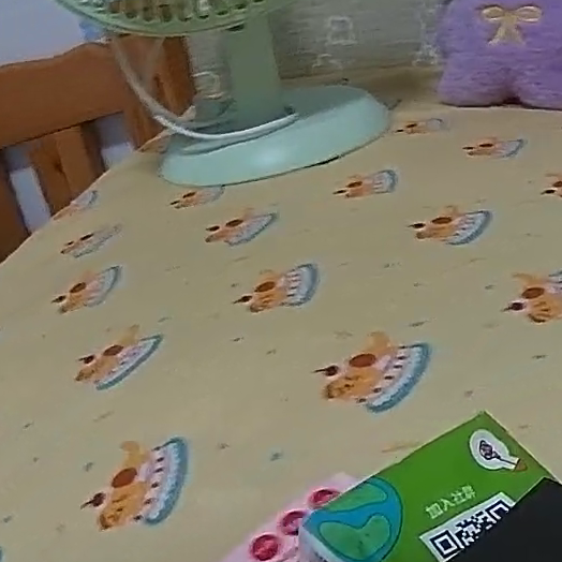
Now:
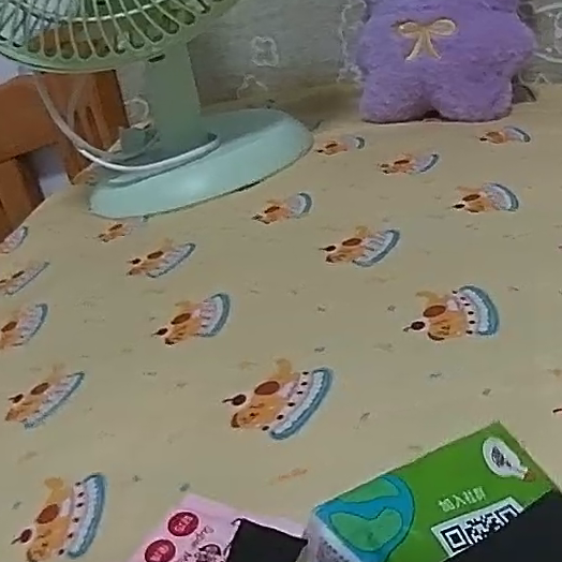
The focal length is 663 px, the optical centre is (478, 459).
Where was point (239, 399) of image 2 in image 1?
[332, 370]
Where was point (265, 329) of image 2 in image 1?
[356, 302]
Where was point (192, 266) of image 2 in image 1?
[274, 236]
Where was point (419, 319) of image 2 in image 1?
[518, 300]
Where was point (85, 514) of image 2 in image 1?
[165, 479]
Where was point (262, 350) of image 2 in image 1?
[355, 322]
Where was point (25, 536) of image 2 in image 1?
[97, 500]
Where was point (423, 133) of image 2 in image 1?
[505, 118]
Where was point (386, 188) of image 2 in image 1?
[473, 169]
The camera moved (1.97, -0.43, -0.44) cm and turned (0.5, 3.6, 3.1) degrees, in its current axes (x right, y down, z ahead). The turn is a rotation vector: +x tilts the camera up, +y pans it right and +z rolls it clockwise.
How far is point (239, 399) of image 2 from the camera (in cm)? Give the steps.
In image 1: (332, 370)
Lens distortion: too large to triangulate
Estimated depth ≈ 22.8 cm
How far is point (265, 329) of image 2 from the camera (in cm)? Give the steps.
In image 1: (356, 302)
Lens distortion: too large to triangulate
Estimated depth ≈ 26.0 cm
